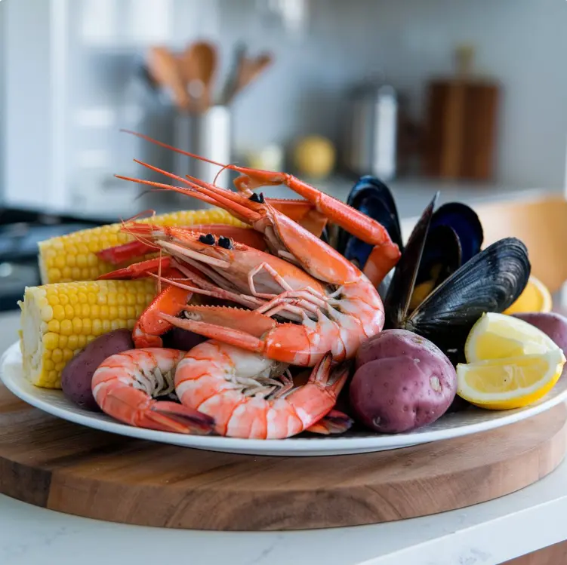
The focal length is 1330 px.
How wide does the red potato @ [401, 382] measure?
Answer:
Around 5.2 cm.
hey which is further back, the red potato @ [401, 382] or the yellow corn cob @ [99, 238]
Answer:
The yellow corn cob.
Tell me the distance from the viewpoint to the shrimp @ [297, 249].
Answer:
Around 71.4 cm.
